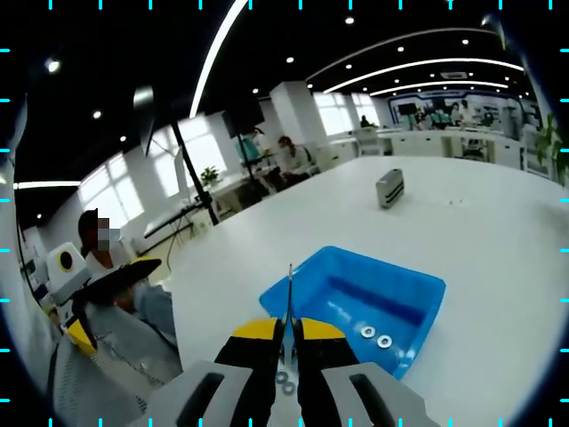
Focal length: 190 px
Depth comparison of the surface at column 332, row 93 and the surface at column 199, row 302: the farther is the surface at column 332, row 93.
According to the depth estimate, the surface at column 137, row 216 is 3.25 meters from the camera.
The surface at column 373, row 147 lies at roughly 2.48 meters from the camera.
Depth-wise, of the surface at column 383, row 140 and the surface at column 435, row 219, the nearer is the surface at column 435, row 219.
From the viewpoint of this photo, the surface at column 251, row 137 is 1.71 meters away.
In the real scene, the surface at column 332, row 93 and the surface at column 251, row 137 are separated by 5.01 meters, point to point.
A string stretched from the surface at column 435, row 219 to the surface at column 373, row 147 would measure 2.71 meters.
